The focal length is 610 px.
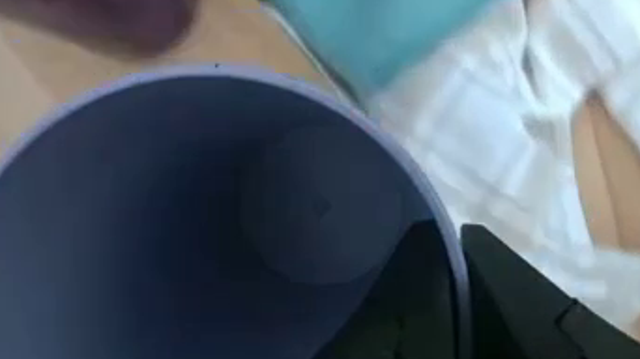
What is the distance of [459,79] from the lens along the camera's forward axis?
272 millimetres

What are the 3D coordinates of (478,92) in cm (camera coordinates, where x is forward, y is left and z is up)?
(26.9, -7.2, 4.0)

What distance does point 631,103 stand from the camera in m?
0.314

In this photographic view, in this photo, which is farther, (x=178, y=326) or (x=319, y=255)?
(x=319, y=255)

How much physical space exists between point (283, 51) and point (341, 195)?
0.489 ft

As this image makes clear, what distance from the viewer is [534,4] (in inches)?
11.97

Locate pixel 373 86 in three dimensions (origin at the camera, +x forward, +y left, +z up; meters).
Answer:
(0.280, -0.025, 0.043)

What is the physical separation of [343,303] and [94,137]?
0.089 m

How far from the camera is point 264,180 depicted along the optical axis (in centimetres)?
18.1

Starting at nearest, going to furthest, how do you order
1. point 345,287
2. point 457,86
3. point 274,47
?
point 345,287
point 457,86
point 274,47

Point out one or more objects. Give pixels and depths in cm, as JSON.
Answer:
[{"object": "white towel", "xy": [635, 47], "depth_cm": 29.9}]

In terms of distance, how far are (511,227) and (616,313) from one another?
0.308ft

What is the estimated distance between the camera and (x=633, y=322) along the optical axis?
31.4 cm

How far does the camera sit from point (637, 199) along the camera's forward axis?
1.040 ft

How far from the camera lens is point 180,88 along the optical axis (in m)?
0.104

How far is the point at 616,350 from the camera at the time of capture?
0.061 metres

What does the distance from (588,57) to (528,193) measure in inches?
3.75

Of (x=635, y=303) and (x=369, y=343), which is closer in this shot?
(x=369, y=343)
